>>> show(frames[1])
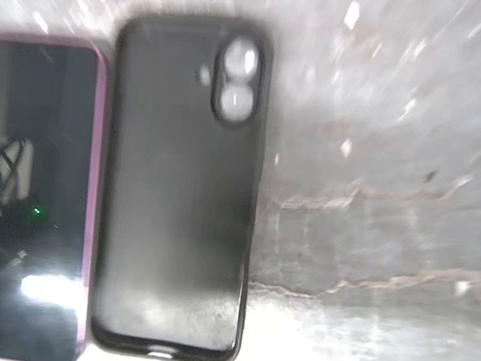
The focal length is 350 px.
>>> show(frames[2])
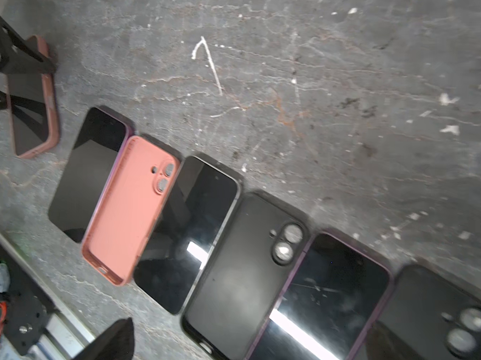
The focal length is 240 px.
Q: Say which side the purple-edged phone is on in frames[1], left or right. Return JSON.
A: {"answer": "left"}
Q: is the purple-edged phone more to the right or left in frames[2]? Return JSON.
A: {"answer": "right"}
